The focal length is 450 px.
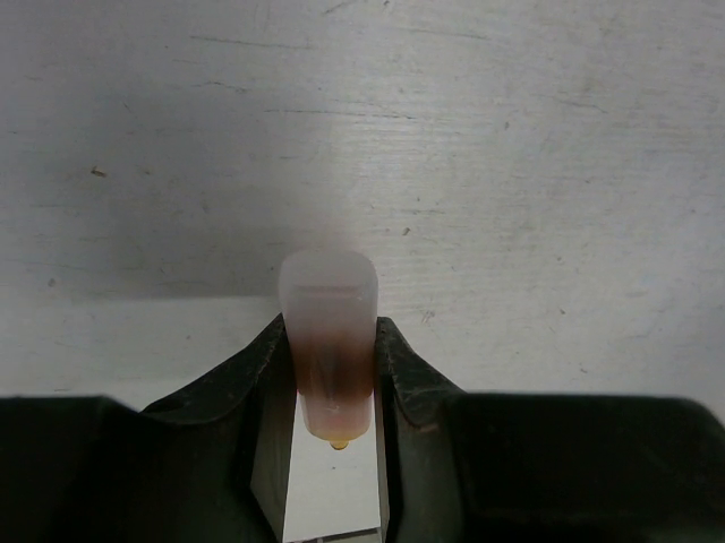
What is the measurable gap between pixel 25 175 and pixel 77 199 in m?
0.013

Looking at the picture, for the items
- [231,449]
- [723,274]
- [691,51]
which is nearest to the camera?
[231,449]

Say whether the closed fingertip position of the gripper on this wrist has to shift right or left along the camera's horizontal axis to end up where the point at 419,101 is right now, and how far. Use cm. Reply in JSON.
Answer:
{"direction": "right", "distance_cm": 2.4}

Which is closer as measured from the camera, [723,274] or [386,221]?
[386,221]

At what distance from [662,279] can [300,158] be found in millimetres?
176

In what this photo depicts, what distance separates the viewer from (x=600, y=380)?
0.248 m

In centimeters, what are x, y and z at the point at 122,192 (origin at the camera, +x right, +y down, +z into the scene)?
(-6.5, -2.4, 12.5)

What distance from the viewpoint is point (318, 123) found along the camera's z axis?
0.408ft

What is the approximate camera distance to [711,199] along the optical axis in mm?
175

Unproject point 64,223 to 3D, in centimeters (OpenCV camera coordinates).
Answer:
(-8.4, -1.5, 12.7)

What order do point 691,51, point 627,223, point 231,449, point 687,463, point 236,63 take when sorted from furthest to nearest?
point 627,223
point 691,51
point 236,63
point 231,449
point 687,463

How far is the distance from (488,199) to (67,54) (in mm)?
126

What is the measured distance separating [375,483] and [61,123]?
24.4cm

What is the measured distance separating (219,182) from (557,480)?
0.392ft

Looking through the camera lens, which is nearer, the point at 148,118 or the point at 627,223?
the point at 148,118

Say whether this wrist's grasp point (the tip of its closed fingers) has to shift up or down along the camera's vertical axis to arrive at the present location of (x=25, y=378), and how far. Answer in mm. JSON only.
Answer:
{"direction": "down", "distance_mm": 21}

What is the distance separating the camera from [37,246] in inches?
5.11

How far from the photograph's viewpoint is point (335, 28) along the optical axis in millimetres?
110

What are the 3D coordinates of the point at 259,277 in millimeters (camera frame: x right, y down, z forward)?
(-32, 1, 154)

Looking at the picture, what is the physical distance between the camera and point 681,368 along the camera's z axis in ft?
0.843

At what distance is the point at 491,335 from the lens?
0.658 feet

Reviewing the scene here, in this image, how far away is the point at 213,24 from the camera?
0.342 feet

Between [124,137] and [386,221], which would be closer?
[124,137]

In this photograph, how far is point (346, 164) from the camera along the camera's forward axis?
134mm

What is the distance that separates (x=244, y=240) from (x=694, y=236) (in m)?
0.186

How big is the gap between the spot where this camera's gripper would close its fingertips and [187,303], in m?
0.053

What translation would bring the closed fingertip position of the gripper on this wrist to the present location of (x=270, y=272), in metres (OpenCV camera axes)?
(-0.024, -0.018, 0.004)
